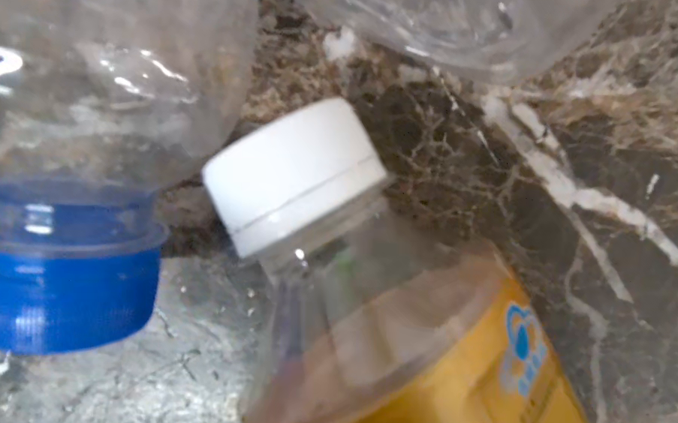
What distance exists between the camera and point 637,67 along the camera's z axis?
0.116 metres

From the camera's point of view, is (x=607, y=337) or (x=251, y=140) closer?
(x=251, y=140)

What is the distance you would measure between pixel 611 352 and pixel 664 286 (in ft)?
0.071

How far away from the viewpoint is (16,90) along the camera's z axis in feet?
0.274

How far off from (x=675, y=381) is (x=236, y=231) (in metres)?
0.119

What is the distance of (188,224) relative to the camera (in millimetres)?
132

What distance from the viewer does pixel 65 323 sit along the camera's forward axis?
0.102m

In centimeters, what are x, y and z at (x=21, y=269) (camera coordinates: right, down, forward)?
(-5.3, 0.9, 9.9)

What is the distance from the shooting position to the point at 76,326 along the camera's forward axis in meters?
0.103

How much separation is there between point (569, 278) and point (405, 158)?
52 mm

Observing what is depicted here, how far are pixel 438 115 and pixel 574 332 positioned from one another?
0.211 feet

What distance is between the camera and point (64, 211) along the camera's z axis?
3.92 inches

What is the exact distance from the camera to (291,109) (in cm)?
12.6

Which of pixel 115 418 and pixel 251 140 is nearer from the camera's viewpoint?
pixel 251 140

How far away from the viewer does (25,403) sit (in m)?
0.141

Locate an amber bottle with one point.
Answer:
[416, 412]

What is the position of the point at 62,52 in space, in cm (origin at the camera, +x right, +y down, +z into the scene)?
(-4.0, -2.2, 8.3)
